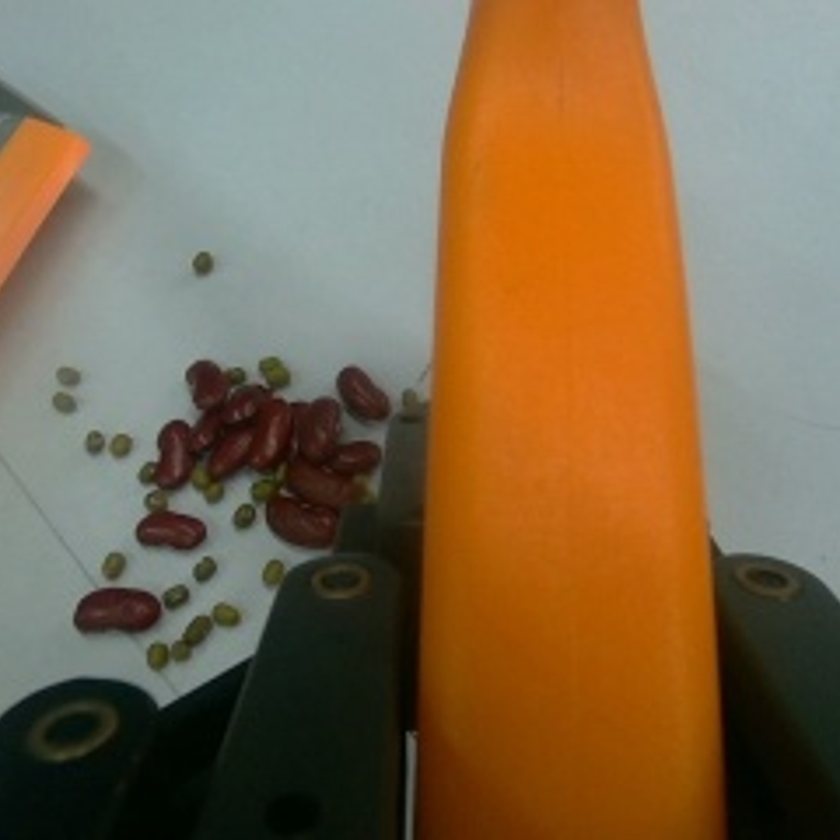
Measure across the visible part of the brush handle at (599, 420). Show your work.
Physical size ≈ 2.6 cm
Opposite edges: (432, 420), (698, 420)
Size in the image = 698 - 432 = 266 px
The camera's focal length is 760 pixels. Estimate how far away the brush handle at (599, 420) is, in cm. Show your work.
Depth = focal length * physical size / size in the image = 760 * 2.6 / 266 = 7.4 cm
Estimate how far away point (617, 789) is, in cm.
6.0
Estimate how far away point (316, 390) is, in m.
0.177
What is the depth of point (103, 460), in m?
0.170
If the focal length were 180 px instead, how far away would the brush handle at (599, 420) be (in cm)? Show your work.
Depth = focal length * physical size / size in the image = 180 * 2.6 / 266 = 1.8 cm
